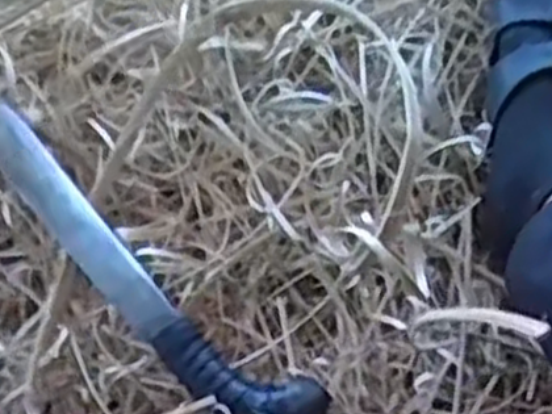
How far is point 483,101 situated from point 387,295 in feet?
0.58

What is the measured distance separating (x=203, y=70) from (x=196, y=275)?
172mm

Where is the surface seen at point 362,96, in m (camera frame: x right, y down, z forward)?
(0.068, -0.087, 0.792)

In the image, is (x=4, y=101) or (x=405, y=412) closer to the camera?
(x=405, y=412)

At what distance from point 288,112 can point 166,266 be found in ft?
0.49

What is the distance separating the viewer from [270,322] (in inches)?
29.55

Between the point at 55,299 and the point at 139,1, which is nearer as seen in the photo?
the point at 55,299

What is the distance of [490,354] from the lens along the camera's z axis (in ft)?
2.32

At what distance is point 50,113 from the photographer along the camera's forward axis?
0.83m

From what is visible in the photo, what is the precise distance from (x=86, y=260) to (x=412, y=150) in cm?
25.5

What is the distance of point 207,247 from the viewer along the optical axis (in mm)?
755

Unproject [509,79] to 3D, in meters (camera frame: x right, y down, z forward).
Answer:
(0.176, -0.096, 0.756)

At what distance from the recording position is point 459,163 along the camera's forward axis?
2.539 feet

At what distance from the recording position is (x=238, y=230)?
0.77 meters

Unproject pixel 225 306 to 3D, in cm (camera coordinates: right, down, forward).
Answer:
(-3.8, 7.5, 75.7)

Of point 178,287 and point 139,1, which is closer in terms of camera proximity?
point 178,287

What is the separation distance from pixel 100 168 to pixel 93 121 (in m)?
0.04

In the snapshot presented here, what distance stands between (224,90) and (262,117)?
44 mm

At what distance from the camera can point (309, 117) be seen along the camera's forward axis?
0.77 m

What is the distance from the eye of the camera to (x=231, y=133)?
77.3cm

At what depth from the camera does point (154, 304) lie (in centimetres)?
72.0
